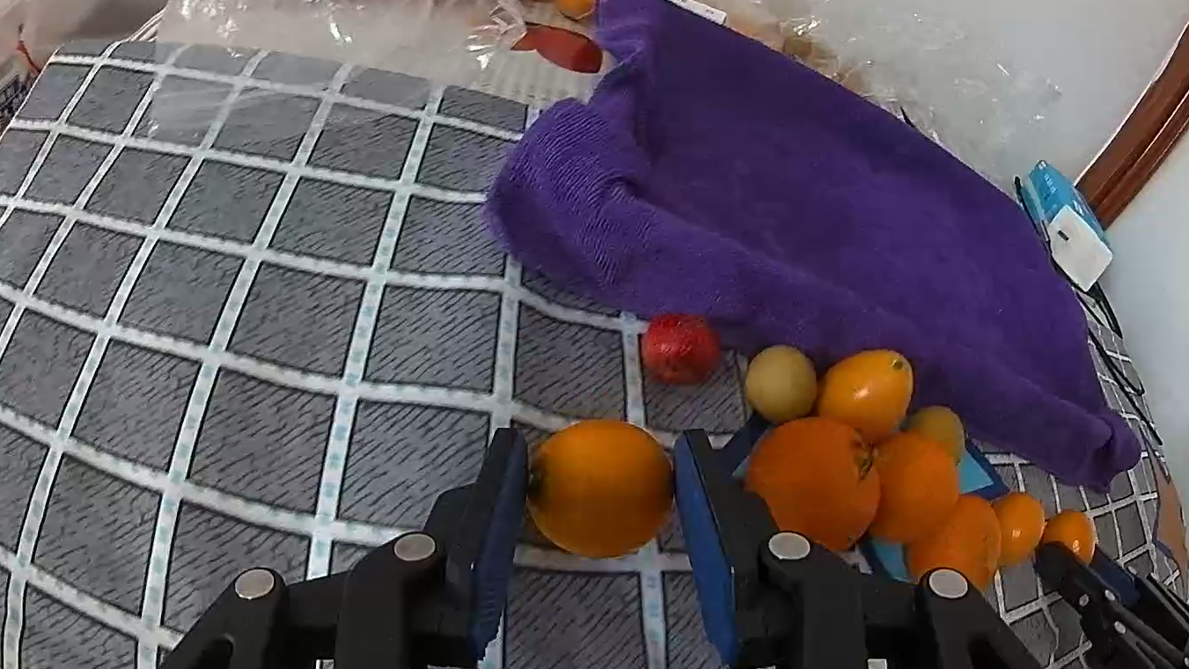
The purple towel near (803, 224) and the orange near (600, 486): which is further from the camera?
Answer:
the purple towel
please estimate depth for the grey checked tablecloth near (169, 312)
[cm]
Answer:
12.3 cm
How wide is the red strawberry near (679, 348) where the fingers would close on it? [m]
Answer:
0.025 m
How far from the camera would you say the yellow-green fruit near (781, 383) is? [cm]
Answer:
16.4 cm
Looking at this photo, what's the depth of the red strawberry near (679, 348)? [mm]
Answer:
160 mm
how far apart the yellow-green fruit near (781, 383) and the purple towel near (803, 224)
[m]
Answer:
0.108 m
